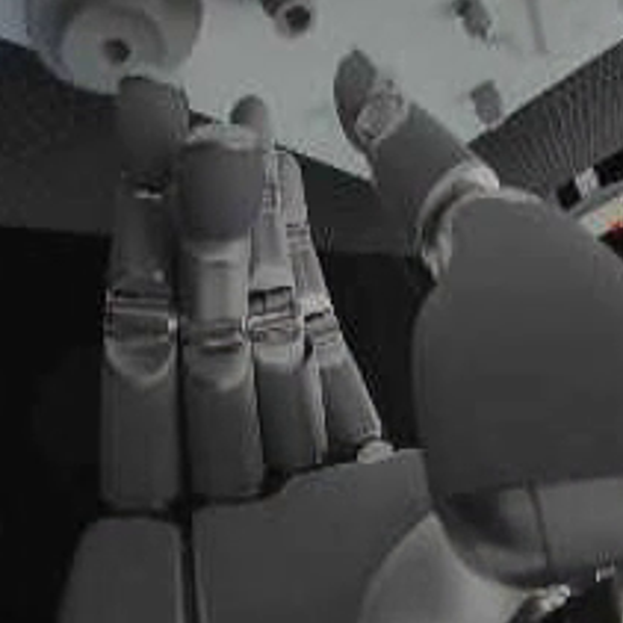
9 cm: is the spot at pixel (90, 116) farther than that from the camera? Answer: Yep
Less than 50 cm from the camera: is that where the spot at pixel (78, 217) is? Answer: Yep
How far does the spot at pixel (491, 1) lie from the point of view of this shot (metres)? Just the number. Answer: 0.160
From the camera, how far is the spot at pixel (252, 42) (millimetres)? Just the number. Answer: 153
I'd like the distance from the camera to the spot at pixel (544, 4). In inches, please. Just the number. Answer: 6.3
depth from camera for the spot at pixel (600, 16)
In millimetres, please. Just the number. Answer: 179
